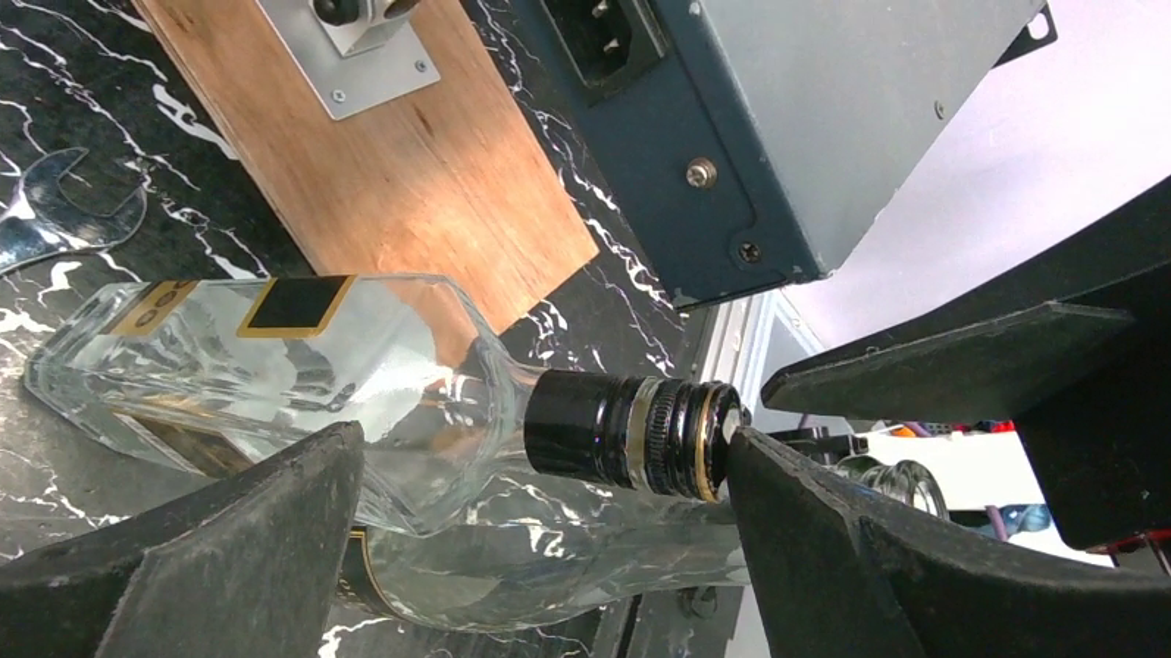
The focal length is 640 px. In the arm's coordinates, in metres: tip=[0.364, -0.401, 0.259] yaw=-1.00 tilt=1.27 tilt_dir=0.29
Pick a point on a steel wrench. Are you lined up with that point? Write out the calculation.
Steel wrench: pixel (46, 228)
Going straight down, the gripper lands at: (473, 447)
Error right in the image: about -0.095 m
Error up in the image: about 0.112 m
Image right, in the arm's axes = (cos(yaw), sin(yaw)) = (cos(-1.00), sin(-1.00)) = (0.540, -0.841)
Image up, in the arm's axes = (-sin(yaw), cos(yaw)) = (0.841, 0.540)
Move = error right * image right + error up * image up = -0.095 * (0.540, -0.841) + 0.112 * (0.841, 0.540) = (0.043, 0.140) m
Goal = tip + move = (0.364, -0.401) + (0.043, 0.140) = (0.407, -0.261) m
Length of the move = sqrt(0.043^2 + 0.140^2) = 0.146 m
Lined up (within 0.02 m)? 0.146 >= 0.02, so no
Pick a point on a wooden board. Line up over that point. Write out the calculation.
Wooden board: pixel (413, 187)
Going straight down, the gripper lands at: (473, 447)
Error right in the image: about 0.082 m (measured parallel to the ground, though from here the point appears left of the landing spot)
Error up in the image: about 0.200 m
Image right, in the arm's axes = (cos(yaw), sin(yaw)) = (cos(-1.00), sin(-1.00)) = (0.540, -0.841)
Image up, in the arm's axes = (-sin(yaw), cos(yaw)) = (0.841, 0.540)
Move = error right * image right + error up * image up = 0.082 * (0.540, -0.841) + 0.200 * (0.841, 0.540) = (0.212, 0.039) m
Goal = tip + move = (0.364, -0.401) + (0.212, 0.039) = (0.576, -0.362) m
Length of the move = sqrt(0.212^2 + 0.039^2) = 0.216 m
Already lined up (within 0.02 m)? 0.216 >= 0.02, so no
